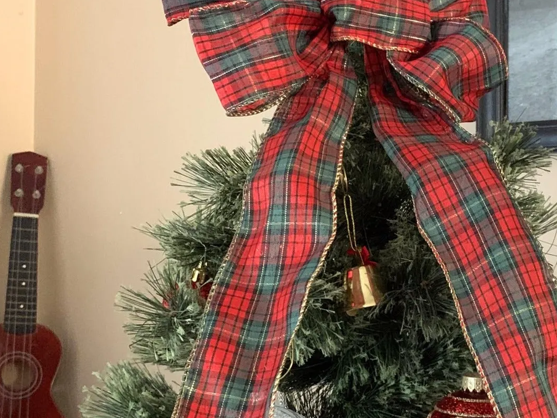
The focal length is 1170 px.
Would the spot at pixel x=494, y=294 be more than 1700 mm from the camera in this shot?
No.
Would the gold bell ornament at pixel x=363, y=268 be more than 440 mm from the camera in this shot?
Yes.
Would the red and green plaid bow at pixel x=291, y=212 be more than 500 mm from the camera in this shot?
Yes.
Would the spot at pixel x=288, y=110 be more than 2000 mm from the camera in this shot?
No.
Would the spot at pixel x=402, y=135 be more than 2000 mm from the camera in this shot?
No.
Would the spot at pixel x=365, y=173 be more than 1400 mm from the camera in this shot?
No.
